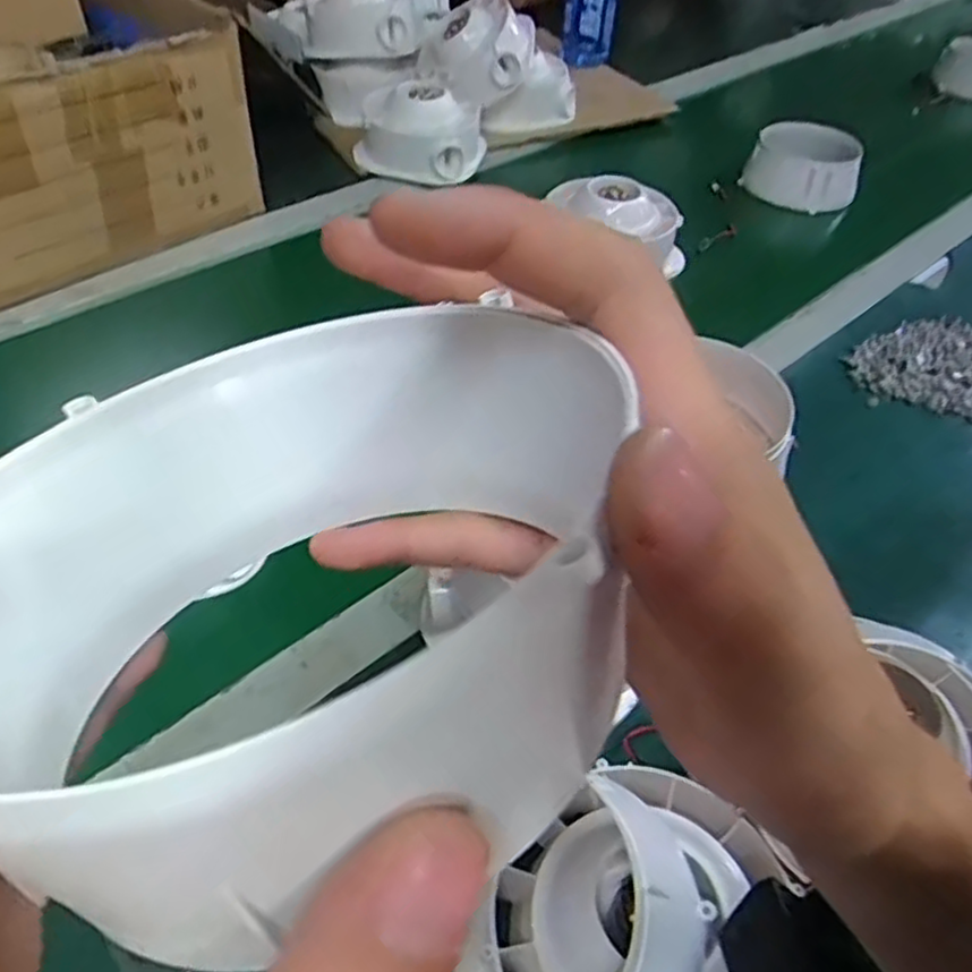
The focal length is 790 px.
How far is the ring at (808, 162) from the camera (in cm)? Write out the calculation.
Endpoints: (746, 160), (857, 187)
True span ≈ 13.3 cm
Span in the image = sqrt((857 - 746)^2 + (187 - 160)^2) = 114 px
Distance = focal length * true span / span in the image = 790 * 13.3 / 114 = 92.2 cm
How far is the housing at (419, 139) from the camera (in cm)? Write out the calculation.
Endpoints: (353, 149), (486, 149)
True span ≈ 14.8 cm
Span in the image = 486 - 353 = 133 px
Distance = focal length * true span / span in the image = 790 * 14.8 / 133 = 87.9 cm
